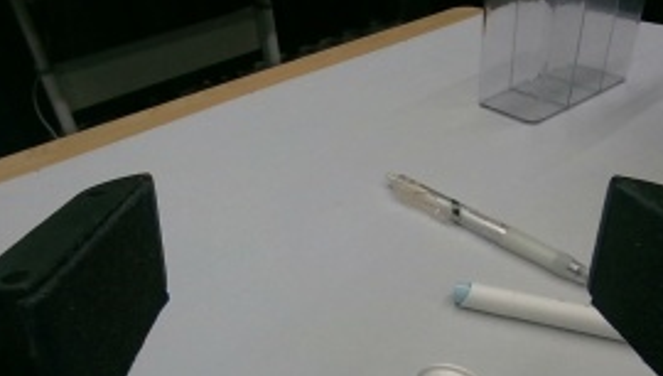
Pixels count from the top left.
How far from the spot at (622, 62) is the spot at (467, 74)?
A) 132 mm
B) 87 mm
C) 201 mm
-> A
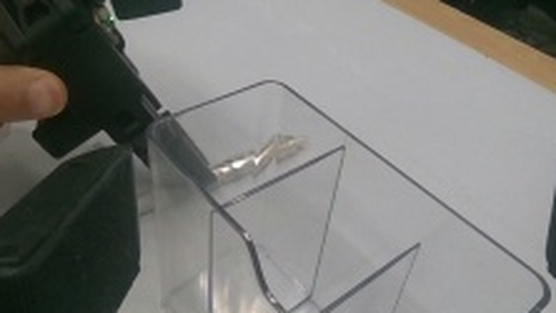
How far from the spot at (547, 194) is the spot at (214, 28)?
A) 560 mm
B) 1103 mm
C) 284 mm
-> C
